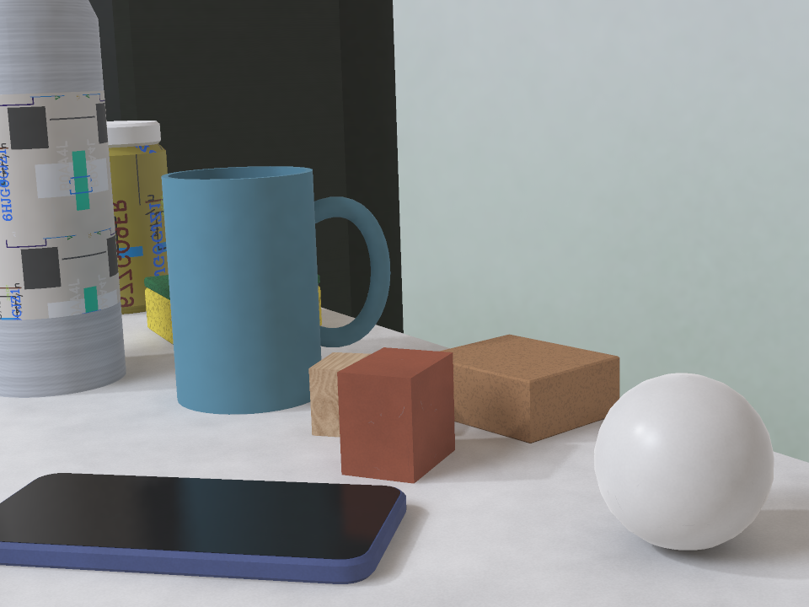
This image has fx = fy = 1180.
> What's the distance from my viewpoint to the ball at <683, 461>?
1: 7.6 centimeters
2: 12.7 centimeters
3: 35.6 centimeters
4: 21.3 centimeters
3
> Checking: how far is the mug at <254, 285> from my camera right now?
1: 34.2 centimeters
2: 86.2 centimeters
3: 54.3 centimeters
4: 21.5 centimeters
3
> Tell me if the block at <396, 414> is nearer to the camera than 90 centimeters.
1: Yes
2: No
1
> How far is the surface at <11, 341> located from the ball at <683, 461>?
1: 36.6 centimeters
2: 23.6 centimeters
1
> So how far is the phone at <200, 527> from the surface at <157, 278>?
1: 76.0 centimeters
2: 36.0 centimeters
2
